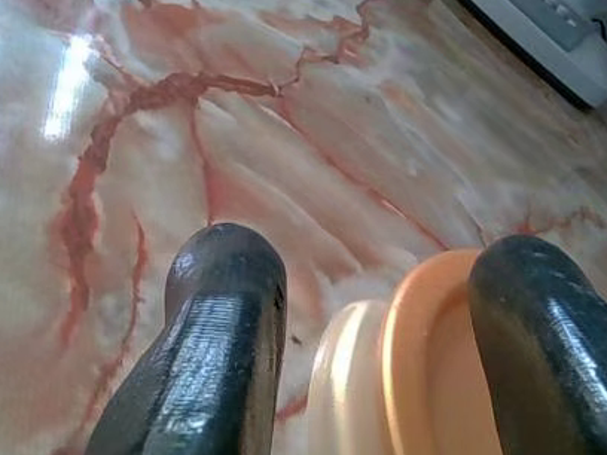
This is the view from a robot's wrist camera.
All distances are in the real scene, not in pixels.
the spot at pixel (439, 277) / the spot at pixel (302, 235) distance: 0.091 m
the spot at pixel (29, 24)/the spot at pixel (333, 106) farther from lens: The spot at pixel (333, 106)
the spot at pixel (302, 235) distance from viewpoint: 0.223 m
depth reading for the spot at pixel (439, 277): 0.138 m
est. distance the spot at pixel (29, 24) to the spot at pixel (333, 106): 0.144 m
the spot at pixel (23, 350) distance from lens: 0.139 m
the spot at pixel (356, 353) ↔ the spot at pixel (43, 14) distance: 0.182 m
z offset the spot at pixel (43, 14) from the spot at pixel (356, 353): 0.106 m
